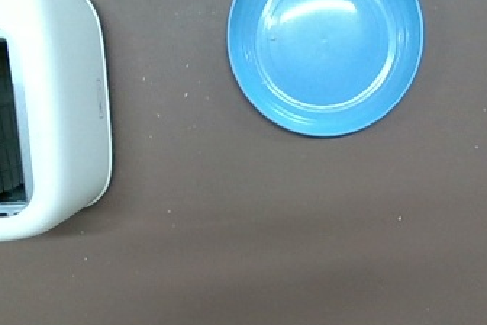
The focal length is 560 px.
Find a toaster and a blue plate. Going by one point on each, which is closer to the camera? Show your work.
Toaster: at (19, 32), depth ≈ 42.4 cm
Blue plate: at (325, 23), depth ≈ 58.1 cm
Comparison: 42.4 < 58.1
Closer to the camera: toaster
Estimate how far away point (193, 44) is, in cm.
58.7
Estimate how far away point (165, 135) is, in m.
0.605
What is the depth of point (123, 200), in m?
0.617
